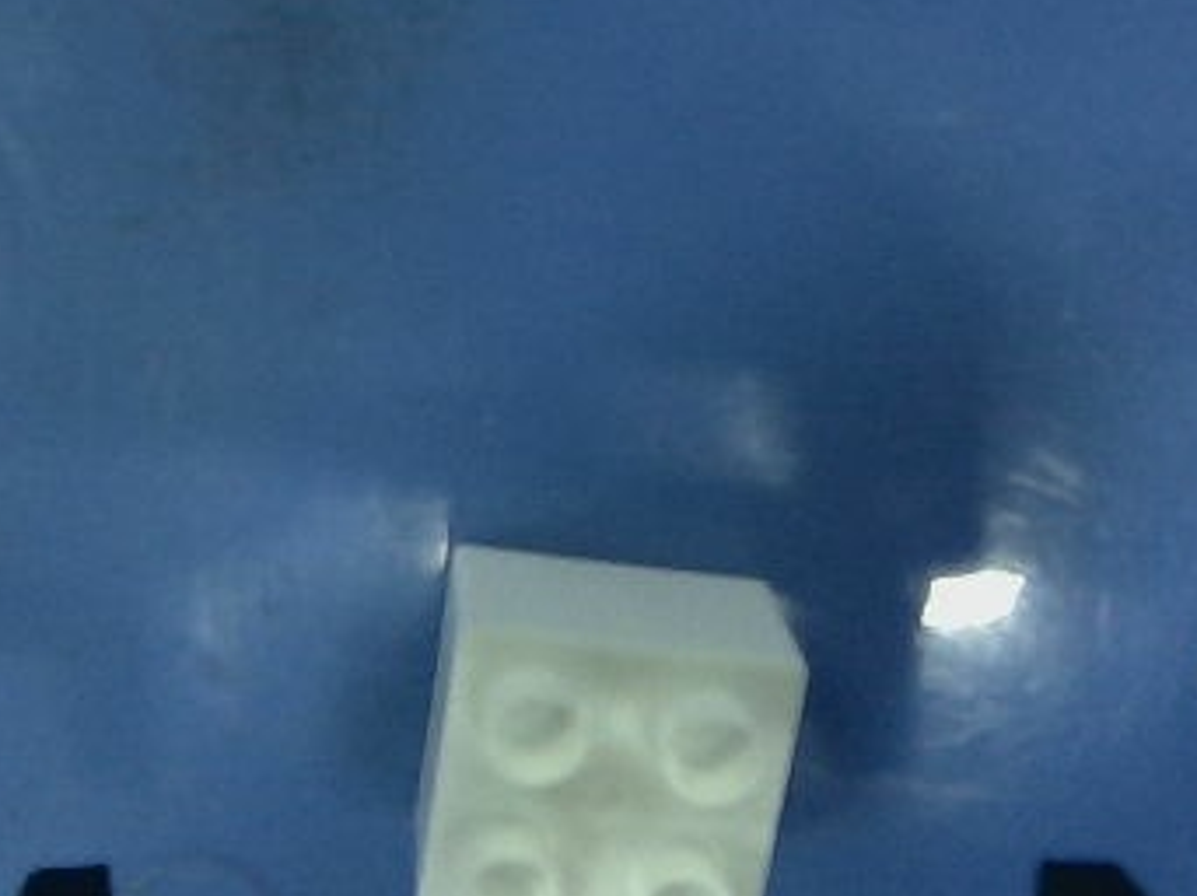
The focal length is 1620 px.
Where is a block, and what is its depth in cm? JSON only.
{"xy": [614, 701], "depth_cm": 16.5}
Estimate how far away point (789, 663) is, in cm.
16.4
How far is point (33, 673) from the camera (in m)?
0.190
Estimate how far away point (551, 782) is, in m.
0.164
